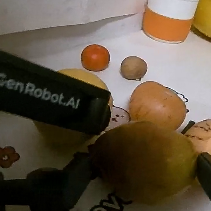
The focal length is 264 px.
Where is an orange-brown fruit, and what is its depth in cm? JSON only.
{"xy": [157, 104], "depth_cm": 20.6}
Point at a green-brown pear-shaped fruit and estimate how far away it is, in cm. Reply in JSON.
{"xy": [146, 164], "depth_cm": 12.3}
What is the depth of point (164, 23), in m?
0.391
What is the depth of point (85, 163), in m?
0.120
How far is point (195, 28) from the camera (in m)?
0.507
